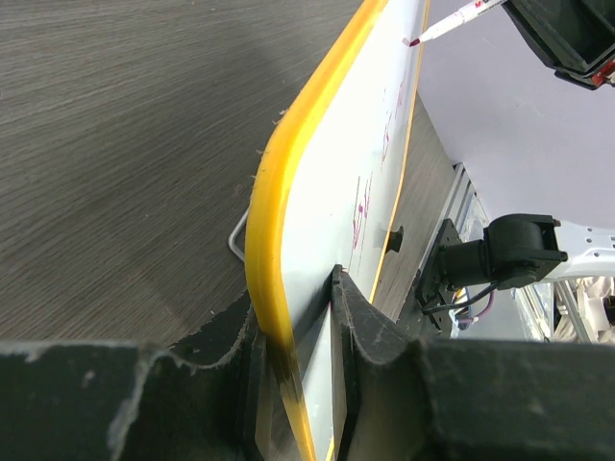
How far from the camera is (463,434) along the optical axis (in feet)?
0.10

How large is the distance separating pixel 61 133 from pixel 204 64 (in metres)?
0.14

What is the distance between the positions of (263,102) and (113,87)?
0.466ft

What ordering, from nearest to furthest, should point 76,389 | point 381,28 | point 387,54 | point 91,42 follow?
point 76,389, point 381,28, point 387,54, point 91,42

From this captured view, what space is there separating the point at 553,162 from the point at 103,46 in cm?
73.5

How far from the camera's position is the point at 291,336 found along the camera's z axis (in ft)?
0.34

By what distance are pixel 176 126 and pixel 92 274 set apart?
12.3 cm

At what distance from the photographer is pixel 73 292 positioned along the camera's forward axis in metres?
0.20

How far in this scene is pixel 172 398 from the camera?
4.0 cm

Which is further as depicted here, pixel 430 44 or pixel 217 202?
pixel 430 44

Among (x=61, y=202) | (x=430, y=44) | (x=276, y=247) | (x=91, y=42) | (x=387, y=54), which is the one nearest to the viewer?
(x=276, y=247)

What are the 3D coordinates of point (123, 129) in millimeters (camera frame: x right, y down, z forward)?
(-120, -67, 244)

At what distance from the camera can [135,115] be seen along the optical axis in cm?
25.2

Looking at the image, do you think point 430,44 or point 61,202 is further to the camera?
point 430,44

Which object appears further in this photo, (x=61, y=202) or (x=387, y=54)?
(x=61, y=202)

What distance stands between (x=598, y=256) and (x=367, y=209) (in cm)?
38.6

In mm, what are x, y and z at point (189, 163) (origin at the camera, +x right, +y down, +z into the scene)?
(-87, -51, 276)

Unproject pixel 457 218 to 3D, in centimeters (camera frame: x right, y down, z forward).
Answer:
(26.8, -2.5, 67.5)

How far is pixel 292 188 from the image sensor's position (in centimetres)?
8.5

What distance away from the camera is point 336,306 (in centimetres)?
11.2

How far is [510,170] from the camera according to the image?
72.9 cm

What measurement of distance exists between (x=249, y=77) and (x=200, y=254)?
0.595 ft

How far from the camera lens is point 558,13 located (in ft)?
0.75
